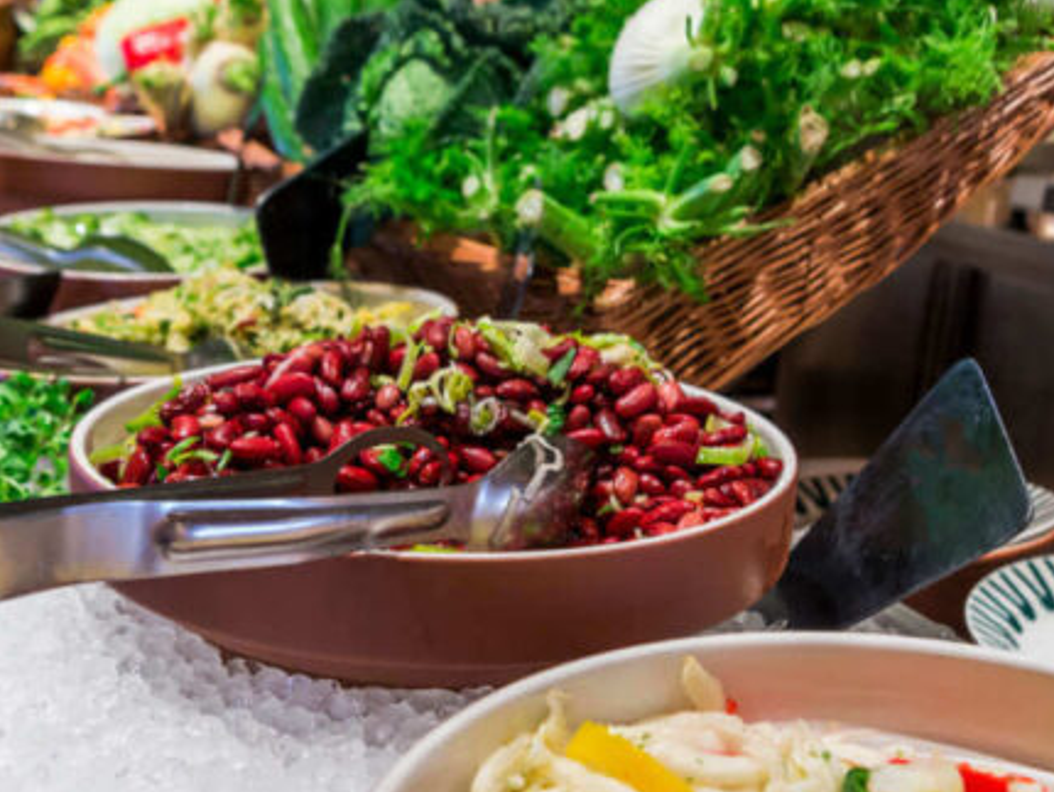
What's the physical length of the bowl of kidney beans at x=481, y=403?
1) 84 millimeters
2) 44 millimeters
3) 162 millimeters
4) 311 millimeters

4

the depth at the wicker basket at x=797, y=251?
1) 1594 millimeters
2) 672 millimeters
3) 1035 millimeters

3

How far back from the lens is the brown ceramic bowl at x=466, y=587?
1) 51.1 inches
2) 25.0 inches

2

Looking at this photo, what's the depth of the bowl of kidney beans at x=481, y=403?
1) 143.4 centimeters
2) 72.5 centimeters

2

